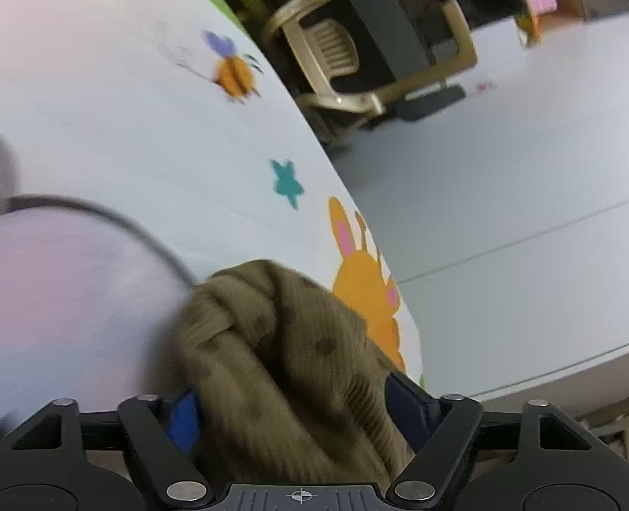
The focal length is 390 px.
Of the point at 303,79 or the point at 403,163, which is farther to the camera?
the point at 403,163

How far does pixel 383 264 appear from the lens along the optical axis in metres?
0.49

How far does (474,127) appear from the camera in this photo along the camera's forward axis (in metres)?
1.33

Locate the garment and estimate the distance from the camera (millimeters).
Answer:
(299, 358), 156 millimeters

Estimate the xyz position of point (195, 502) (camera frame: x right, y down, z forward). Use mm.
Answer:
(-21, 43, 55)

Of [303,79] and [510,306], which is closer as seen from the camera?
[510,306]

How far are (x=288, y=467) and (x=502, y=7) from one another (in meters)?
1.19

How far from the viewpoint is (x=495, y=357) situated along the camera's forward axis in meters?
0.84

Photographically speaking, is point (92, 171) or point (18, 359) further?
point (92, 171)

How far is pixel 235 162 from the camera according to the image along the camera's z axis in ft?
0.88

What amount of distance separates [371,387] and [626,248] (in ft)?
3.32

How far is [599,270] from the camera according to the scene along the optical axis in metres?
0.80

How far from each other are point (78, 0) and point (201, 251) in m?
0.18

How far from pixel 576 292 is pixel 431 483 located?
3.206 feet

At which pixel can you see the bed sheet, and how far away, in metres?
[92, 99], 0.160 metres

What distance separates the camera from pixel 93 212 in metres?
0.15

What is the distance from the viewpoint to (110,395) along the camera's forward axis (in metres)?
0.12

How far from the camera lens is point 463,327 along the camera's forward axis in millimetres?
935

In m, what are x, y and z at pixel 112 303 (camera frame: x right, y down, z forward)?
(-0.082, 0.018, 0.142)
